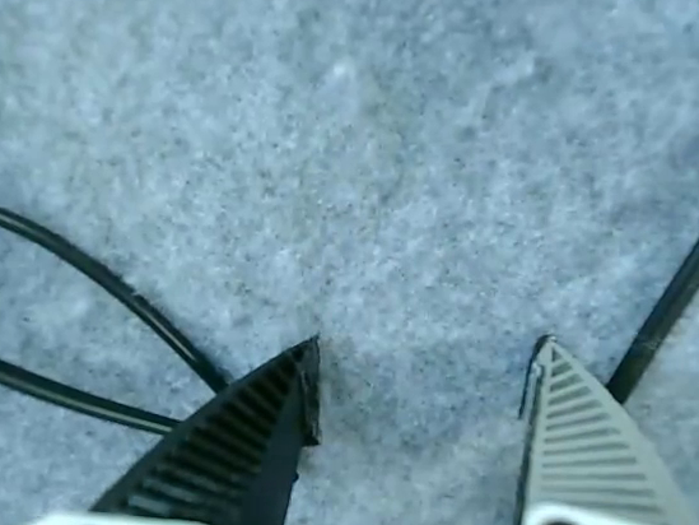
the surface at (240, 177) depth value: 118 mm
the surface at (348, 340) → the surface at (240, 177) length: 43 mm
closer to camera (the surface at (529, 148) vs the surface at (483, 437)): The surface at (529, 148)
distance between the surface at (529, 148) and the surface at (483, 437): 67 mm
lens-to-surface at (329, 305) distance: 126 mm
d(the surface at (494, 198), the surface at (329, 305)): 42 mm
